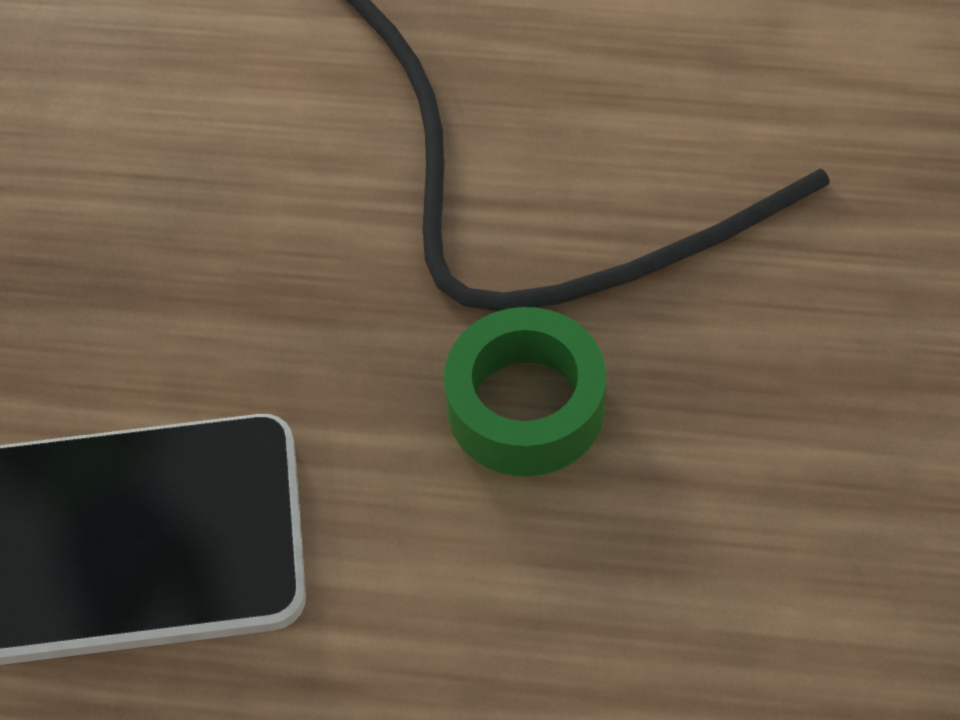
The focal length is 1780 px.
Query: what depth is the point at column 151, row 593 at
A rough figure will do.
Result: 51cm
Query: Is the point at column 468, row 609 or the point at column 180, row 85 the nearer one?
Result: the point at column 468, row 609
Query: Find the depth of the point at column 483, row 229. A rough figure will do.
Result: 59cm
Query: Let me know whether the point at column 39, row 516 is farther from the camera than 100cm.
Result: no
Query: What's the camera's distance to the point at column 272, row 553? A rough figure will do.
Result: 52cm
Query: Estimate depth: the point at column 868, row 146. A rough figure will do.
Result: 60cm
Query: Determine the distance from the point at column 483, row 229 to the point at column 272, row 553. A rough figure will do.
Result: 14cm
